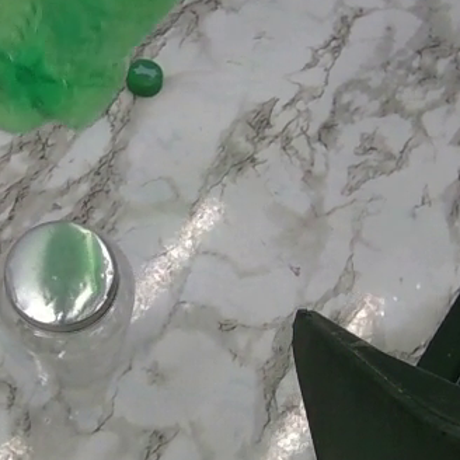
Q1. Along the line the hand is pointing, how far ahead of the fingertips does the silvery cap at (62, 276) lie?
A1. ~0.073 meters

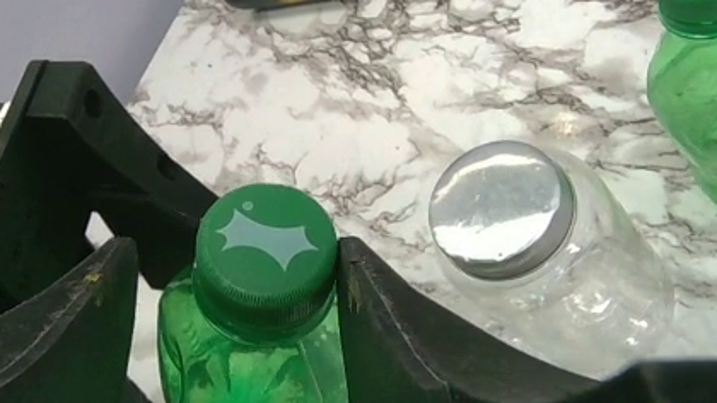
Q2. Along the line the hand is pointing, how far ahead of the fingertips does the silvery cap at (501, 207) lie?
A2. ~0.066 meters

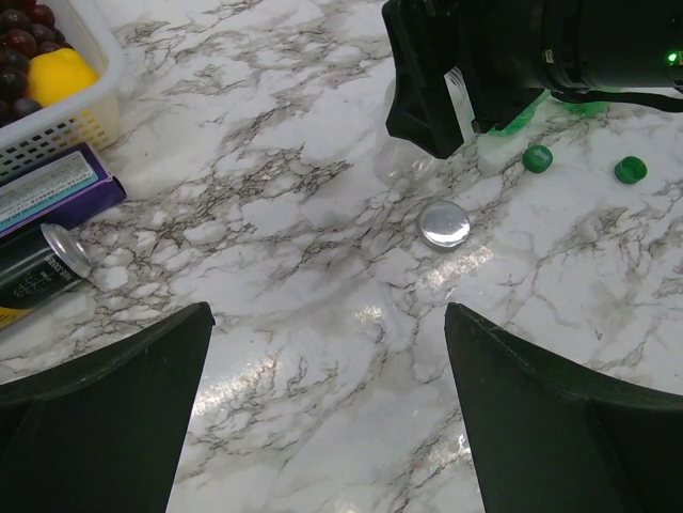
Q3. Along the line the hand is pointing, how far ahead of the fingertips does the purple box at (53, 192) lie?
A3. ~0.196 meters

